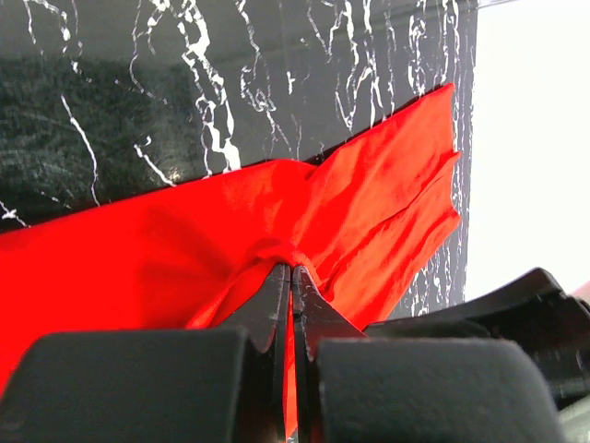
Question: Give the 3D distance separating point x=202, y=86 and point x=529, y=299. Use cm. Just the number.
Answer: 23.4

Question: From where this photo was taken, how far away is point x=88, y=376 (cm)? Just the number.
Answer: 3.1

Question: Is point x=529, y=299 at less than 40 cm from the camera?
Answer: yes

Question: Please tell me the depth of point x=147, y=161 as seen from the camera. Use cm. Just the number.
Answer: 19.6

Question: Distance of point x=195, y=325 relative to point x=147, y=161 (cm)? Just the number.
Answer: 10.1

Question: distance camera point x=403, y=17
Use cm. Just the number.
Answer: 39.8

